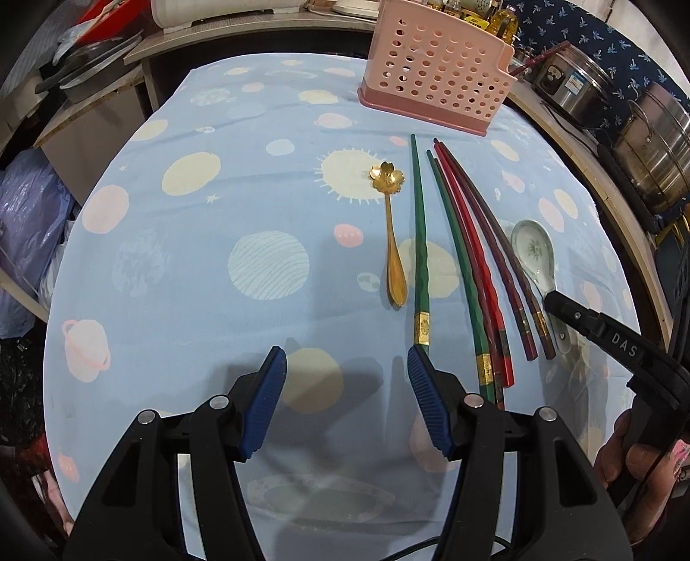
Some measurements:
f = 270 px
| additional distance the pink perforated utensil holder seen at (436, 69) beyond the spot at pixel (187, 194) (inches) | 1.9 |
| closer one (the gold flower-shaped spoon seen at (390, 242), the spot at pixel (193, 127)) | gold flower-shaped spoon seen at (390, 242) |
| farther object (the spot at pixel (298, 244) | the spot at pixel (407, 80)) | spot at pixel (407, 80) |
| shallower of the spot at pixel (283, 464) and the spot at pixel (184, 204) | spot at pixel (283, 464) |
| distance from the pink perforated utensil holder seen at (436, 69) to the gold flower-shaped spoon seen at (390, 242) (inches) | 8.9 |
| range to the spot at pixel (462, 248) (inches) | 7.2 |
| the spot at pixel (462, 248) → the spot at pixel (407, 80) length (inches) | 8.3 |
